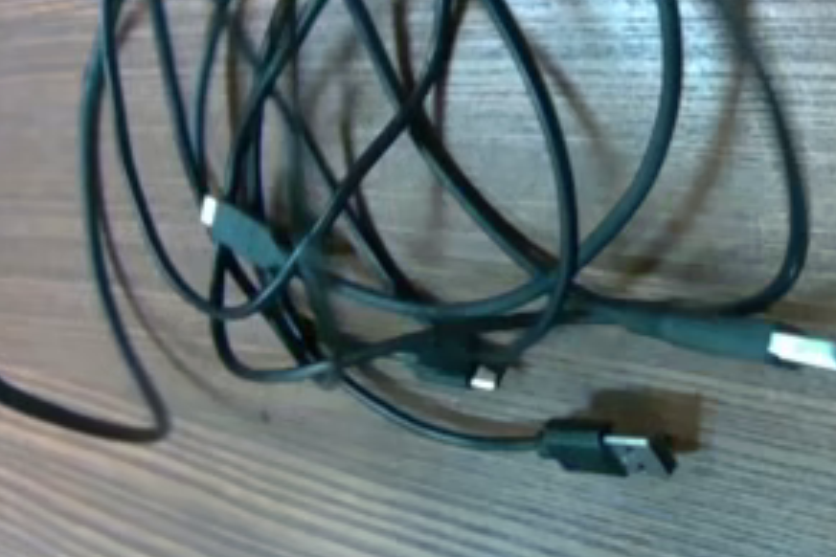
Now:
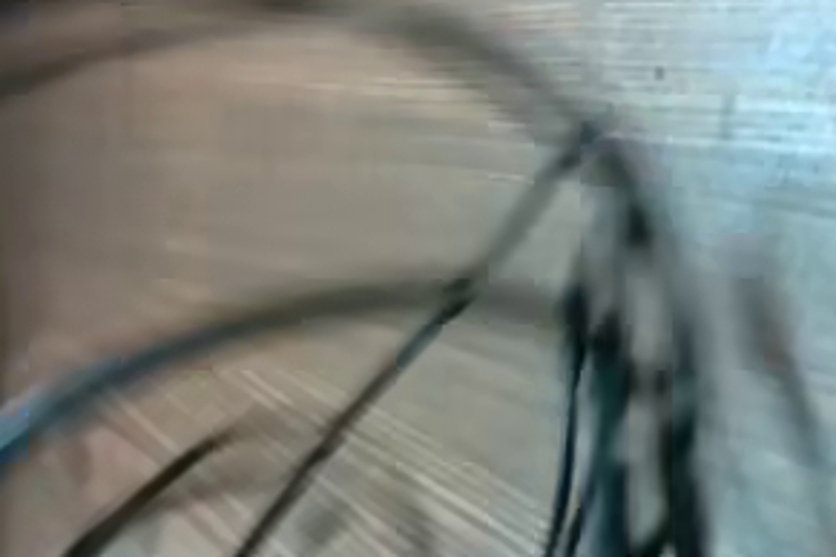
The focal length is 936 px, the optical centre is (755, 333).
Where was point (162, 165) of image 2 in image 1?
out of view
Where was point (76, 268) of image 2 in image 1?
out of view
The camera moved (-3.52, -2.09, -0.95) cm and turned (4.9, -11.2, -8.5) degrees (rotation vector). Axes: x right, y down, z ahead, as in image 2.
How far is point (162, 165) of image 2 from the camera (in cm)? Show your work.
In image 1: out of view, so can't triangulate
Depth by eye ≈ 50.8 cm
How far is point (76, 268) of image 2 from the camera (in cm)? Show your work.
In image 1: out of view, so can't triangulate
Depth by eye ≈ 60.6 cm
